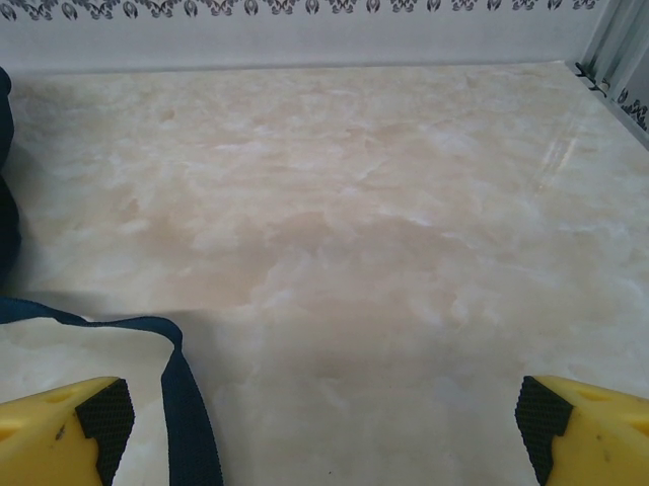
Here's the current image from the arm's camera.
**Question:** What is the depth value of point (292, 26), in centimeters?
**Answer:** 39.5 cm

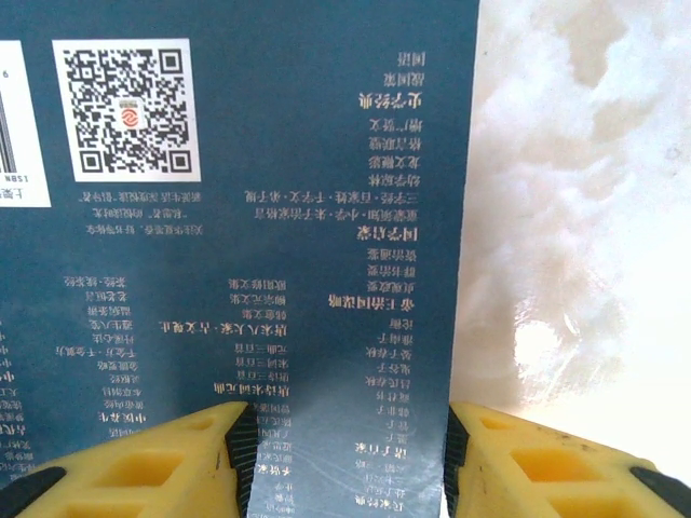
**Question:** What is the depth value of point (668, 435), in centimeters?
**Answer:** 9.7 cm

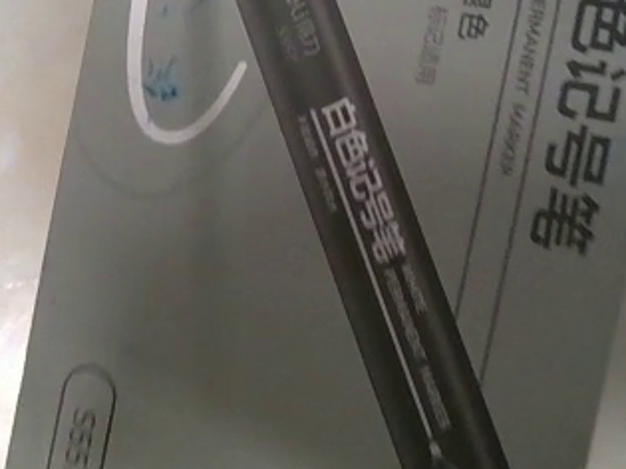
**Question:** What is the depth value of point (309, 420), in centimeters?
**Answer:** 11.8 cm

